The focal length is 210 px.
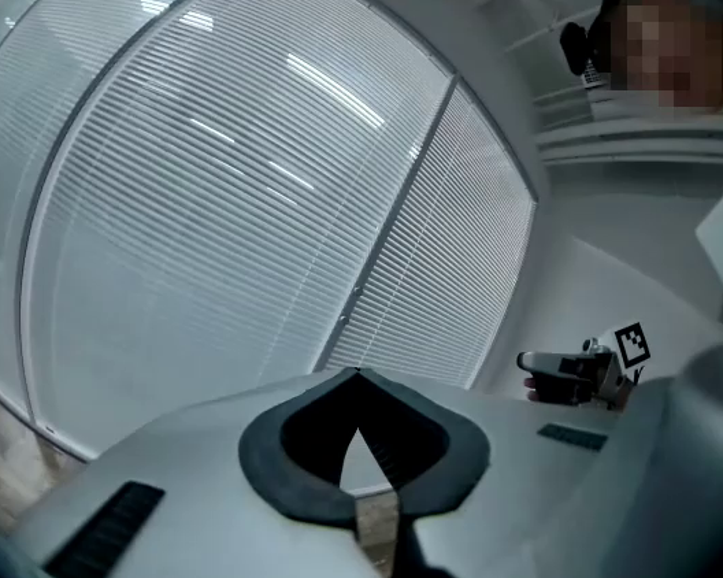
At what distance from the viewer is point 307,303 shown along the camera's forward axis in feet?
2.17

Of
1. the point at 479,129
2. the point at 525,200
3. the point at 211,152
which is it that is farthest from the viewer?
the point at 525,200

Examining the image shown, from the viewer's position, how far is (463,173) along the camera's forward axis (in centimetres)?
86.3

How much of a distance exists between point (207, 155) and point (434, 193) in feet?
2.76

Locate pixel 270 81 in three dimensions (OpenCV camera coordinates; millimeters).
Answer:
(-285, -644, 427)

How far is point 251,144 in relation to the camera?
0.47m

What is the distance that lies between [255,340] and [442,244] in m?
0.83

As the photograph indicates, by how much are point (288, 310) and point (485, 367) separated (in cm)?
143.0

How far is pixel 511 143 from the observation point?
98.9cm

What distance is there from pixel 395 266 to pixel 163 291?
76.9 cm

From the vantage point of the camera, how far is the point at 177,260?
17.89 inches

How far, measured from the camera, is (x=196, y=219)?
456mm

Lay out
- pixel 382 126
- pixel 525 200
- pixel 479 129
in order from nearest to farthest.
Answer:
pixel 382 126 → pixel 479 129 → pixel 525 200

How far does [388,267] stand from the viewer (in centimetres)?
76.7

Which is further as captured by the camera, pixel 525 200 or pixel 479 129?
pixel 525 200

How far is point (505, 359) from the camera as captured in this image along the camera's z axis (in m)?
1.46

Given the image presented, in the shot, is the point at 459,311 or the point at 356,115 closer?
the point at 356,115

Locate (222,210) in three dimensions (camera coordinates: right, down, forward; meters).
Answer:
(-0.389, -0.214, 0.484)

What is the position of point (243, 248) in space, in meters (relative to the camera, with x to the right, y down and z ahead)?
(-0.340, -0.111, 0.535)

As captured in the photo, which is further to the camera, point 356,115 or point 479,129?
point 479,129

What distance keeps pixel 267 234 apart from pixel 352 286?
32.7 centimetres

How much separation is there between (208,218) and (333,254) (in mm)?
393

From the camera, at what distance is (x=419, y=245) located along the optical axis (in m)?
0.82
